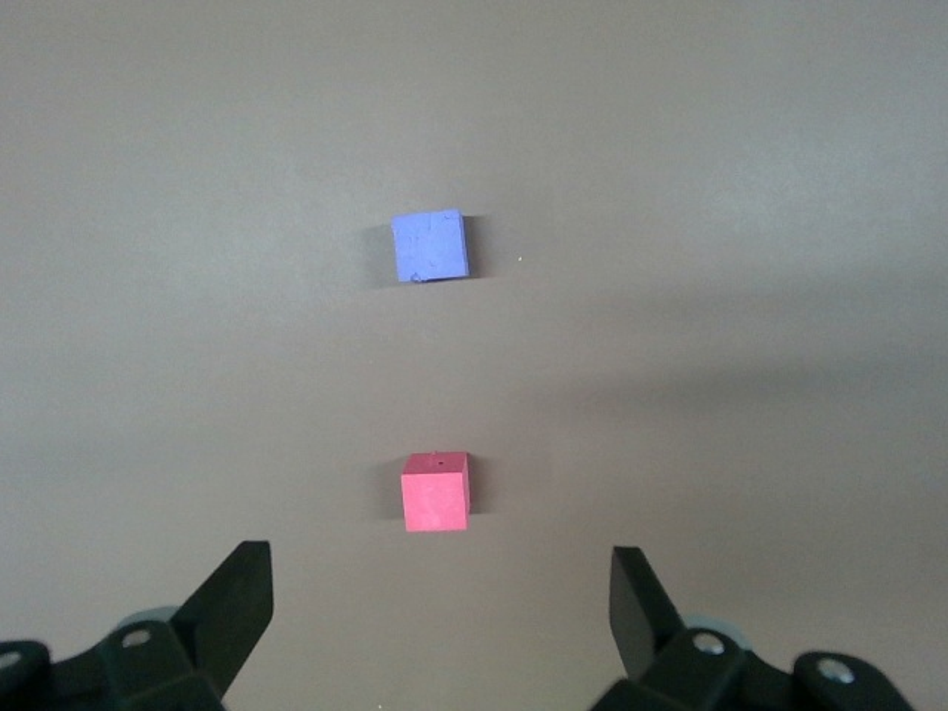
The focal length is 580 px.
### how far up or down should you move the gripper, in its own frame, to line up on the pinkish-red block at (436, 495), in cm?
down by 10.0 centimeters

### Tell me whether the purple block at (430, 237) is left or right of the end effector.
left

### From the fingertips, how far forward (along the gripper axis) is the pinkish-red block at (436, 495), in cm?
38.1 centimeters

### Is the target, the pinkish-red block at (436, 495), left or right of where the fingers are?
left

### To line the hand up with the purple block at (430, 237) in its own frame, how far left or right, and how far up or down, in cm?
left by 3.3 centimeters, up by 14.2 centimeters

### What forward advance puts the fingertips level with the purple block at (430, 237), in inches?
14.3 inches

